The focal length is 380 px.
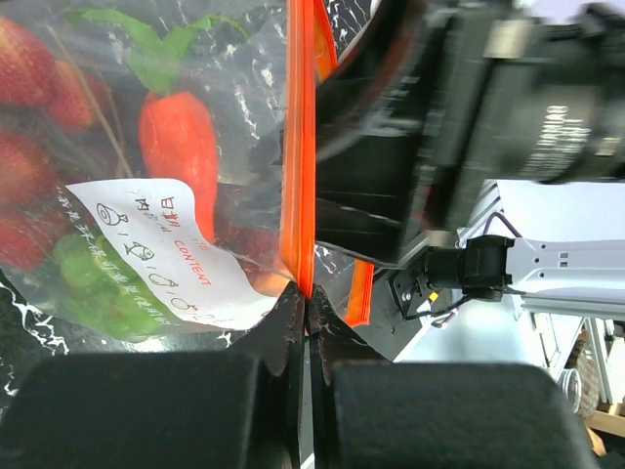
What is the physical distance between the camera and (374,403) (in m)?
0.032

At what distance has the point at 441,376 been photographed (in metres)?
0.033

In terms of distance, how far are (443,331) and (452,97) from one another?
0.602m

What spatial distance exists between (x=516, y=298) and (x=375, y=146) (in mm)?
842

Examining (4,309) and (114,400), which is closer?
(114,400)

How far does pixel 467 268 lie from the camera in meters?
0.528

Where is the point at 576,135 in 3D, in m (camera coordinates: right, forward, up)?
(0.091, 0.130, 0.036)

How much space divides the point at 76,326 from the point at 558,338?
1.101m

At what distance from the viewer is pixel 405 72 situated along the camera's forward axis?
4.18 inches

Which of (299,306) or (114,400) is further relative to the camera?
(299,306)

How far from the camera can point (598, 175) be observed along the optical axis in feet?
0.464

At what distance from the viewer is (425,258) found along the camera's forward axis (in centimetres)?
60.0

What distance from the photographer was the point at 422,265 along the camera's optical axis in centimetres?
59.4

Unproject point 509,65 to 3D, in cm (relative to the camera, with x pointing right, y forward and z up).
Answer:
(5.5, 10.6, 4.8)

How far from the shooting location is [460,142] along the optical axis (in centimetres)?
12.3

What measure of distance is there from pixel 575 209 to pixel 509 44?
2.538ft

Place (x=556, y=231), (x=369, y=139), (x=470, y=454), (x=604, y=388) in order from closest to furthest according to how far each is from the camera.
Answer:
1. (x=470, y=454)
2. (x=369, y=139)
3. (x=556, y=231)
4. (x=604, y=388)

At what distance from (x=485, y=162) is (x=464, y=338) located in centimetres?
63.5

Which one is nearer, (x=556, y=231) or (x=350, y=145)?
(x=350, y=145)

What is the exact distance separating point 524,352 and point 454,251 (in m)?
0.459

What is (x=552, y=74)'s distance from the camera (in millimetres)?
127

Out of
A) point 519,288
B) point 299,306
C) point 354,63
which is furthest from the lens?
point 519,288

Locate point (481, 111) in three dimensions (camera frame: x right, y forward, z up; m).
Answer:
(0.051, 0.115, 0.039)
